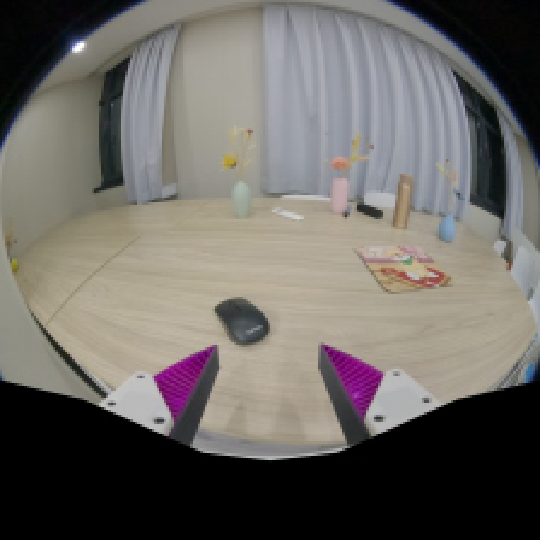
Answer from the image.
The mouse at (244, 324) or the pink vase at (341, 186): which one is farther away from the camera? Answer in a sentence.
The pink vase is the farther one.
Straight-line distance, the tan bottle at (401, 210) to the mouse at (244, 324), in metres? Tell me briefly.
approx 0.715 m
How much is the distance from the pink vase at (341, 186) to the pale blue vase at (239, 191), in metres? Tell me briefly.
Close to 0.384 m.
